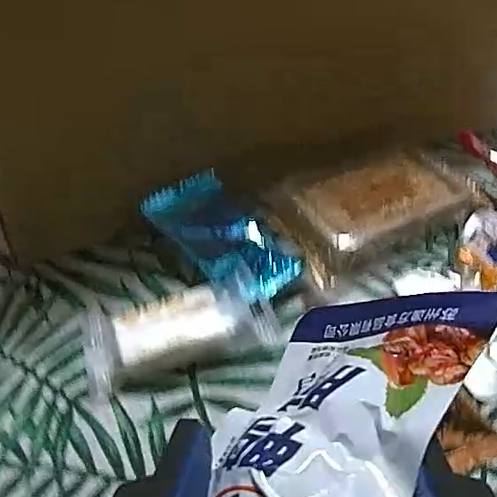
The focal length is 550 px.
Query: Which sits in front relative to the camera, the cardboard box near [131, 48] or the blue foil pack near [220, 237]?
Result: The cardboard box
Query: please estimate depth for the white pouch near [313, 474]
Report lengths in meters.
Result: Approx. 0.103 meters
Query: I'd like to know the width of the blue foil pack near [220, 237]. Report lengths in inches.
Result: Approx. 1.2 inches
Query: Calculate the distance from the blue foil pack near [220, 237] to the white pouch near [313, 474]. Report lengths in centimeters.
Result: Approx. 12.9 centimeters
